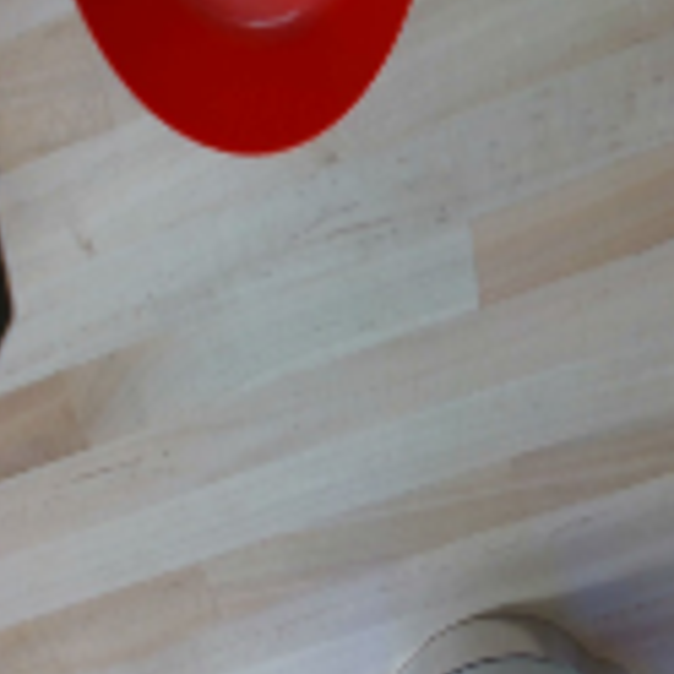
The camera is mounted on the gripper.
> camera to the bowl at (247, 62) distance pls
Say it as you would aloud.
ten inches
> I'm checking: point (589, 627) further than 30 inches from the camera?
nope
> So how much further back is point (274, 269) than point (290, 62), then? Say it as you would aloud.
two inches
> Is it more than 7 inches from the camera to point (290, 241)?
yep
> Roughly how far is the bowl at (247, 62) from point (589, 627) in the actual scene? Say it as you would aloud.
twelve inches
